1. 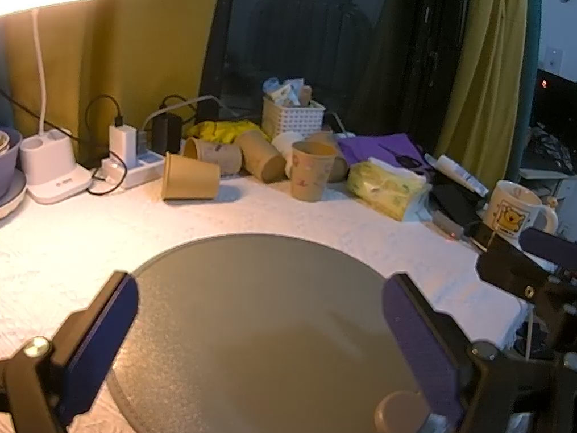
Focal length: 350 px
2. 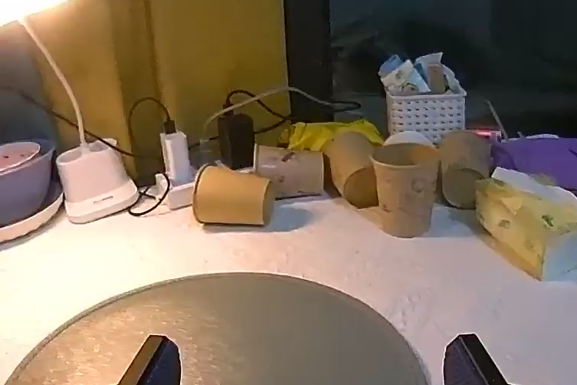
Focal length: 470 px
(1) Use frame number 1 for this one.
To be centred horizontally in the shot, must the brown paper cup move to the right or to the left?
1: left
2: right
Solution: 2
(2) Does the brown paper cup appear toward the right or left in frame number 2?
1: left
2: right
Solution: 2
